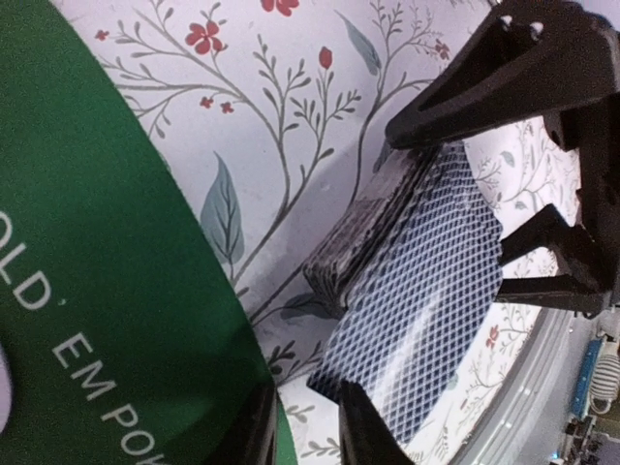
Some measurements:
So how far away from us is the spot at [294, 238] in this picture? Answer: 107 mm
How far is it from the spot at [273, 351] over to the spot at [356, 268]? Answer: 40 mm
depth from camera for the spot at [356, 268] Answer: 90 mm
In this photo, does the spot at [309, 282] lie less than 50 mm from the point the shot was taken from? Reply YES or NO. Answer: NO
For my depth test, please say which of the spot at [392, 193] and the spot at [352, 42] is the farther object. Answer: the spot at [352, 42]
